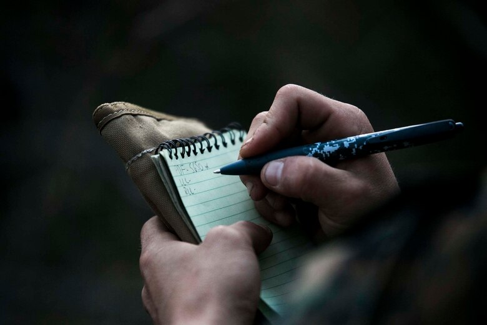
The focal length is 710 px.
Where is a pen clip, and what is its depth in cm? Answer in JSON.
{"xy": [418, 133], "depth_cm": 36.9}
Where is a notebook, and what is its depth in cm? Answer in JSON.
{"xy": [228, 206], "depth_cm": 40.4}
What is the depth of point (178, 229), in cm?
39.3
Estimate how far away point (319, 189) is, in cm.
36.7
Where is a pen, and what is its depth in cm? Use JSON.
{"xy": [352, 145], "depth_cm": 37.6}
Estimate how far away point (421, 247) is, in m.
0.265
